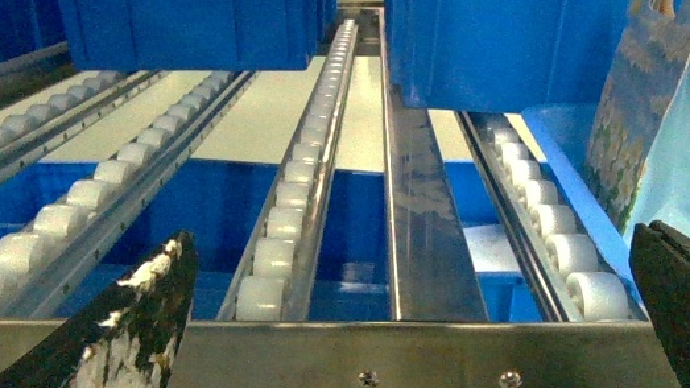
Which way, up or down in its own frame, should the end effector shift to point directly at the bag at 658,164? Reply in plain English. Move down.
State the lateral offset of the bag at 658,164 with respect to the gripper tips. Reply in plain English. 13.9 centimetres to the right, roughly.
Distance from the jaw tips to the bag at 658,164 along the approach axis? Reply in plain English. Something like 14.9 centimetres.
